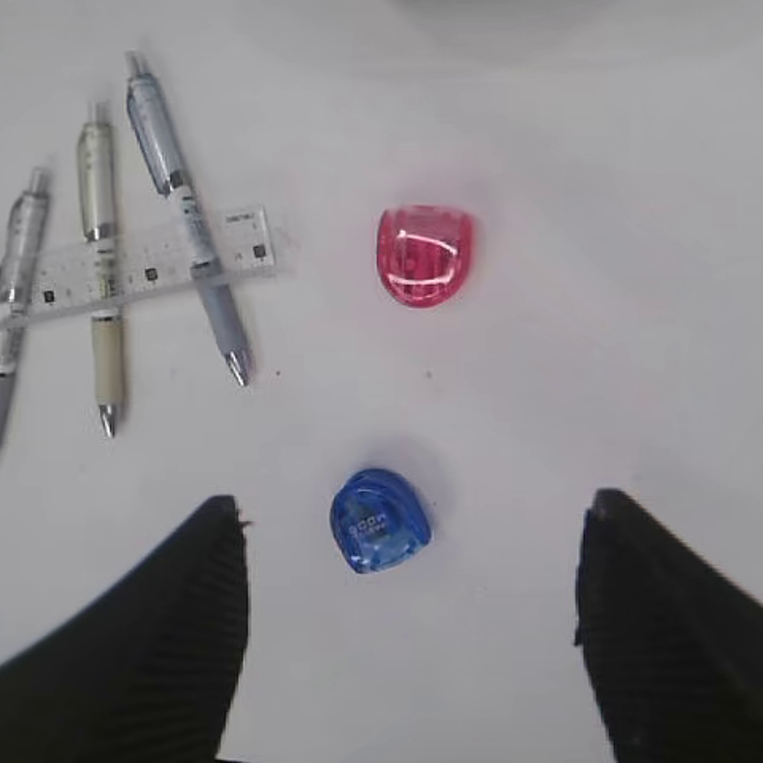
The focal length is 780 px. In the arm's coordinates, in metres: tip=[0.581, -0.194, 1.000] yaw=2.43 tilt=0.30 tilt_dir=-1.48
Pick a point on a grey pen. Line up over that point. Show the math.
Grey pen: pixel (145, 99)
Spot straight below the gripper: (508, 305)
Gap right in the picture ≈ -0.157 m
Gap up in the picture ≈ 0.083 m
Picture right, in the arm's axes = (cos(yaw), sin(yaw)) = (cos(2.43), sin(2.43)) = (-0.757, 0.653)
Picture up, in the arm's axes = (-sin(yaw), cos(yaw)) = (-0.653, -0.757)
Move = gap right × picture right + gap up × picture up = -0.157 × (-0.757, 0.653) + 0.083 × (-0.653, -0.757) = (0.065, -0.165) m
Target = tip + move = (0.581, -0.194) + (0.065, -0.165) = (0.646, -0.359) m
Length of the move = √(0.065² + (-0.165)²) = 0.177 m
Lined up before moving (within 0.02 m)? 0.177 ≥ 0.02, so no
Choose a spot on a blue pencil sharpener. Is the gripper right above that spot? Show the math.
Blue pencil sharpener: pixel (377, 517)
Spot straight below the gripper: (508, 305)
Gap right in the picture ≈ -0.050 m
Gap up in the picture ≈ -0.088 m
Picture right, in the arm's axes = (cos(yaw), sin(yaw)) = (cos(2.43), sin(2.43)) = (-0.757, 0.653)
Picture up, in the arm's axes = (-sin(yaw), cos(yaw)) = (-0.653, -0.757)
Move = gap right × picture right + gap up × picture up = -0.050 × (-0.757, 0.653) + (-0.088) × (-0.653, -0.757) = (0.095, 0.034) m
Target = tip + move = (0.581, -0.194) + (0.095, 0.034) = (0.676, -0.160) m
Length of the move = √(0.095² + 0.034²) = 0.101 m
Lined up (within 0.02 m)? 0.101 ≥ 0.02, so no
